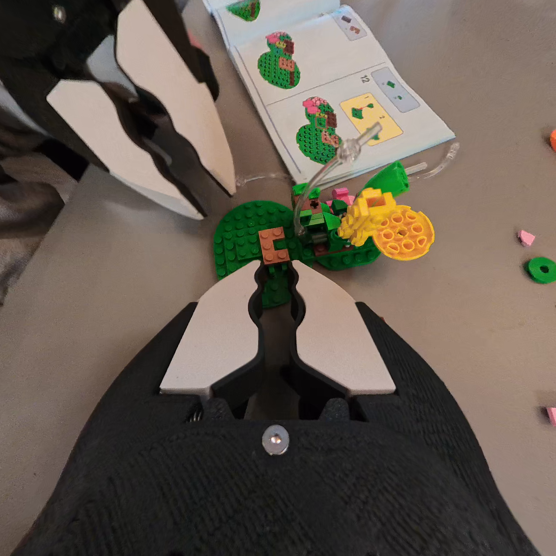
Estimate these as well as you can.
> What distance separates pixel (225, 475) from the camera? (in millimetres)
45 millimetres
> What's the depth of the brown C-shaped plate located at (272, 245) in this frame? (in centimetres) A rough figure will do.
15 centimetres
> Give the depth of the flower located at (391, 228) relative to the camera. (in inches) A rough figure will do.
5 inches
